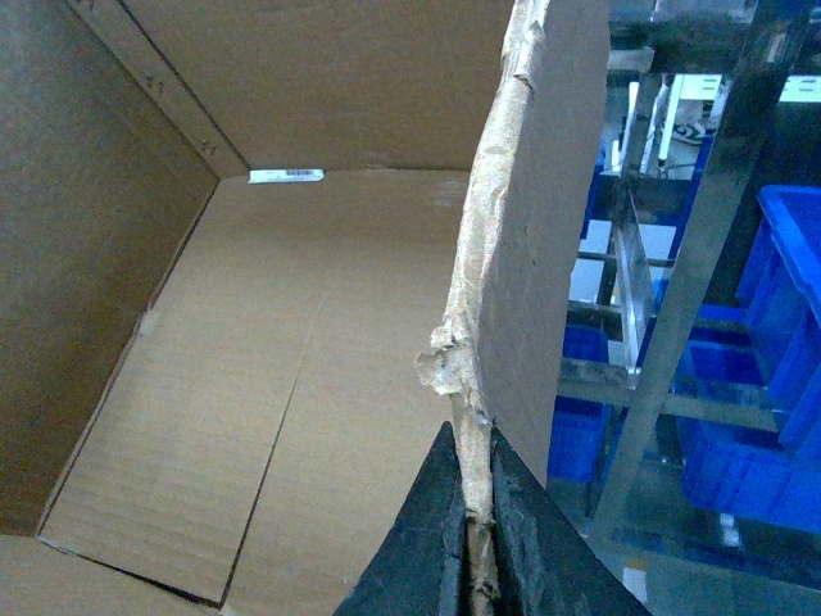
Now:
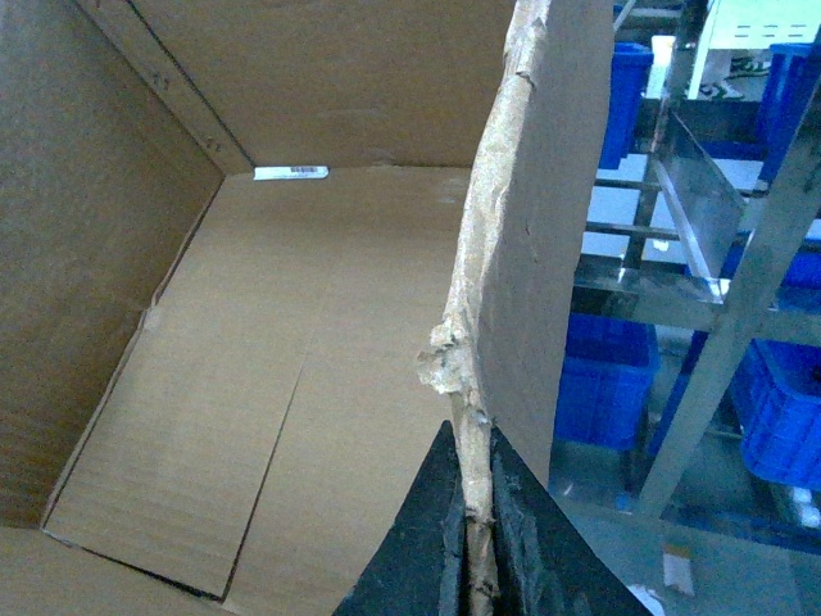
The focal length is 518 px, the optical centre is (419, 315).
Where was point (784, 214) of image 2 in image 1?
[668, 336]
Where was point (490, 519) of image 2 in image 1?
on the gripper
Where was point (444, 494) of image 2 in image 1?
on the gripper
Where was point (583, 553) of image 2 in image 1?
on the gripper
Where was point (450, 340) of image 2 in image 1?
moved
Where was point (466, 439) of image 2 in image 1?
on the gripper
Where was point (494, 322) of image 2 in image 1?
on the gripper
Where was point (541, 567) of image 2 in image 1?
on the gripper
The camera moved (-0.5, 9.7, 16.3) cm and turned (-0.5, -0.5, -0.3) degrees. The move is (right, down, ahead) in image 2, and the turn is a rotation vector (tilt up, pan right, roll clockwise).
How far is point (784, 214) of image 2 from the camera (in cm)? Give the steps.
Match in image 1: (668, 336)
Lens distortion: small
Without the rotation = (668, 336) rotated by (0.5, 0.5, 0.3) degrees = (673, 333)
Parallax in y = 333 − 214 = 119 px
Pixels from centre = 333 − 315 = 18 px
Depth = (focal length × move down − pixels from centre × move ahead) / parallax = (518 × 9.7 − 18 × 16.3) / 119 = (5024.6 − 293.4) / 119 = 4731.2 / 119 = 39.8 cm
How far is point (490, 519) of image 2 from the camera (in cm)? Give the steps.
Match in image 1: it moves with the camera, so can't triangulate
Estimated depth ≈ 7.7 cm
